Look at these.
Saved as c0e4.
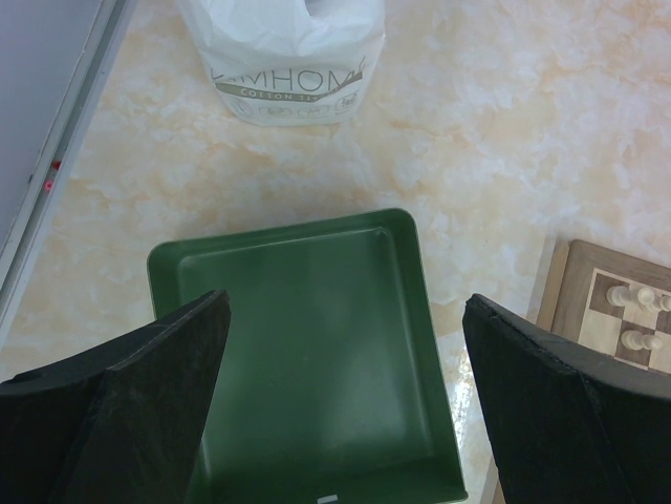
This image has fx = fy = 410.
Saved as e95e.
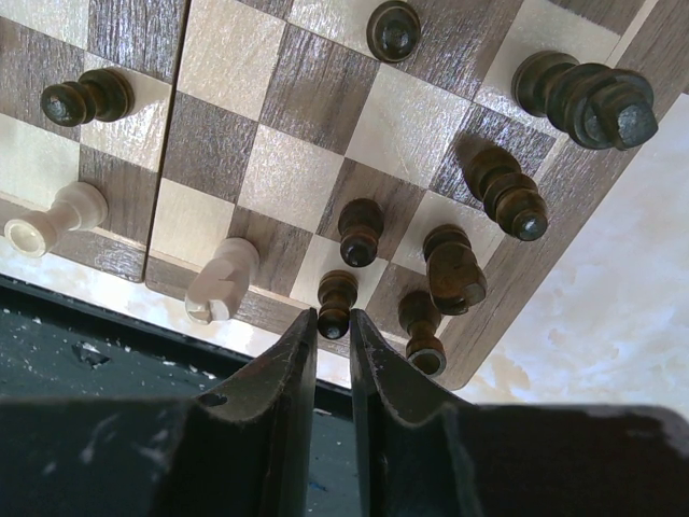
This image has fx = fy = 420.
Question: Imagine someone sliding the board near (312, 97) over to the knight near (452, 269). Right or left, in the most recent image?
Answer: Right

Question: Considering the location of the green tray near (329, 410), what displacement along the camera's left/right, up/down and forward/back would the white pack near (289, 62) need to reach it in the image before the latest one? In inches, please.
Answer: Right 0.9 inches; down 9.3 inches; forward 3.0 inches

